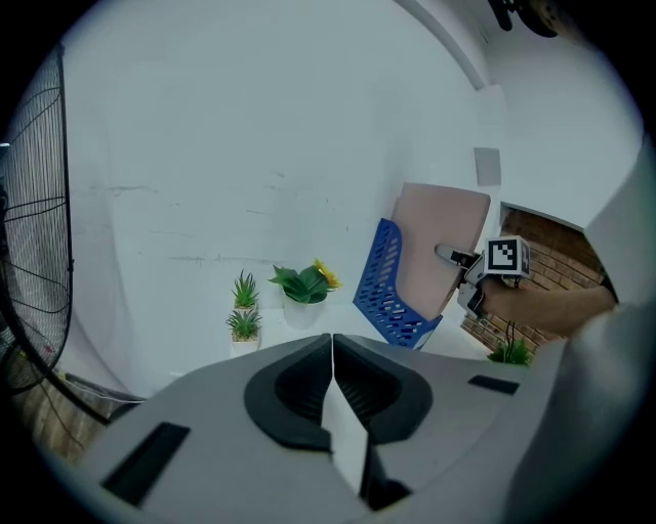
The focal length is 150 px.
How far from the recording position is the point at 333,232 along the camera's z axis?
1.326 ft

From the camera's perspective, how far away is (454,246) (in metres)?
0.286

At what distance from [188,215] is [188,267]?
121 mm

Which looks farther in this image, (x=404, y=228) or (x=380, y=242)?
(x=380, y=242)

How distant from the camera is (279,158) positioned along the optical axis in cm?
29.0

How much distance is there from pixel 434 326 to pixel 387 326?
12.0 centimetres

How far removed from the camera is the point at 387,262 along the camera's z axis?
420 millimetres

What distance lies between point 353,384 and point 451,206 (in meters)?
0.401

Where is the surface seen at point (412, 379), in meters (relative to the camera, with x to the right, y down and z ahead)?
(0.036, 0.051, 0.051)

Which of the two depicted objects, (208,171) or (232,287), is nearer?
(208,171)

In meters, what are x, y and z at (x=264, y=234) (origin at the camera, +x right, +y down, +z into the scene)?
(-0.144, -0.057, 0.337)

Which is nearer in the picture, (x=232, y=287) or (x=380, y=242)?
(x=232, y=287)

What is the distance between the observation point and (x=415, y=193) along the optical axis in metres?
0.377

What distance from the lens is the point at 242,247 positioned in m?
0.326

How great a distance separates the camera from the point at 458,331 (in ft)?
1.517

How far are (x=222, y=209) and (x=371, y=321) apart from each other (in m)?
0.492

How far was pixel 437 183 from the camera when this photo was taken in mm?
500
